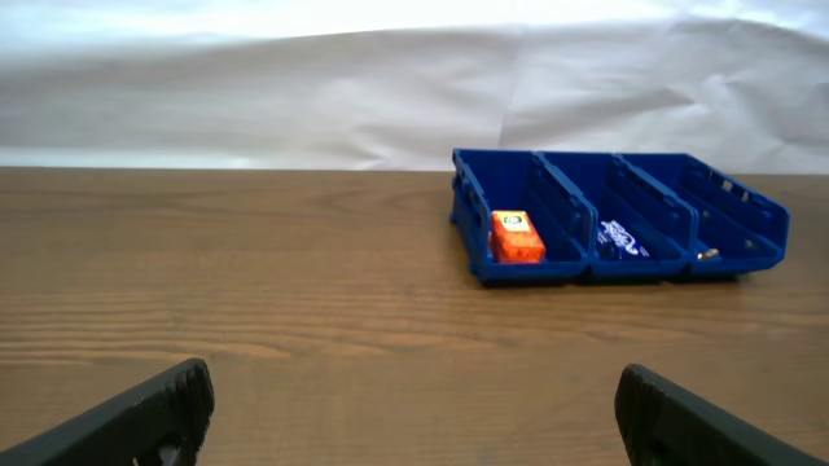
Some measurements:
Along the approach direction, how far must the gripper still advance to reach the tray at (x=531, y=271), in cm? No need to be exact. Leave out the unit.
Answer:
27
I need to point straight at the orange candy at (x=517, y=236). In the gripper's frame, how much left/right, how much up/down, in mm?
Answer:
right by 87 and down by 106
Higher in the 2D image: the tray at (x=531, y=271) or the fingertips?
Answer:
the tray at (x=531, y=271)
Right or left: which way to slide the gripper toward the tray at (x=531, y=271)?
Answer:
right
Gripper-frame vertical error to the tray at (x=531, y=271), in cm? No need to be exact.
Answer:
down by 13
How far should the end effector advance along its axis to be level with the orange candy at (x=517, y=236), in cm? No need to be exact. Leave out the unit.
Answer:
29
